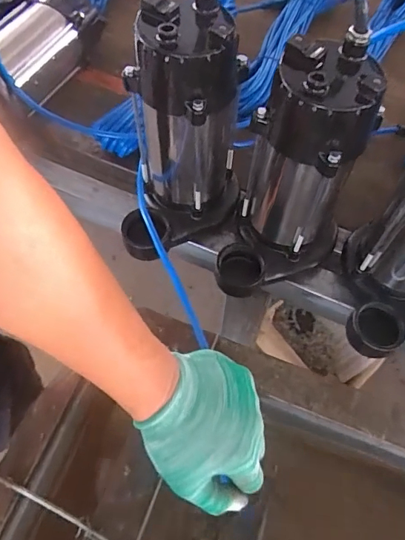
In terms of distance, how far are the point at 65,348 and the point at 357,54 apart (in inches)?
12.29

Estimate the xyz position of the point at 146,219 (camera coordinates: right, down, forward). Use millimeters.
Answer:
(-61, -55, 479)

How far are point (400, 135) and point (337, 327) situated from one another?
0.72m

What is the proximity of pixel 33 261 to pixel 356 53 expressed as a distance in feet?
0.94

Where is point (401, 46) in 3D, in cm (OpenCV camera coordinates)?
(34.1, -38.2, 71.4)

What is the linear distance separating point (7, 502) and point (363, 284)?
1.340ft

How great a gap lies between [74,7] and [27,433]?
0.56 m

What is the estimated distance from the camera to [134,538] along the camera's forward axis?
0.40m

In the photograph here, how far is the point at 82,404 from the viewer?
0.54 meters

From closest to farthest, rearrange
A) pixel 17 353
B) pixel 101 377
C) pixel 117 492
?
pixel 101 377 → pixel 117 492 → pixel 17 353

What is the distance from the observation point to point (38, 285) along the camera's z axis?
0.26 meters

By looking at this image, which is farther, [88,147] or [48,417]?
[88,147]

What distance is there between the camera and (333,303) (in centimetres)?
49.9

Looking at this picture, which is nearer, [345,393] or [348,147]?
[348,147]

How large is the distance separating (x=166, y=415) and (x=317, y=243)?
0.26 meters

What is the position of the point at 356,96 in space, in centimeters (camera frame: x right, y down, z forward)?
(11.7, -13.2, 32.0)

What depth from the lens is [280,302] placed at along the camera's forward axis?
3.932 feet

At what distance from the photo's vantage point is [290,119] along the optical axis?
0.34 metres

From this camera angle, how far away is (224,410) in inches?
14.30

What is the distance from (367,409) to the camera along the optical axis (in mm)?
441

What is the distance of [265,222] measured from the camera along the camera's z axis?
534 millimetres

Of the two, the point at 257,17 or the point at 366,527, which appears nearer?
the point at 366,527

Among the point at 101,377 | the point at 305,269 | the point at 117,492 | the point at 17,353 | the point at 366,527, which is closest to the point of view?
the point at 101,377
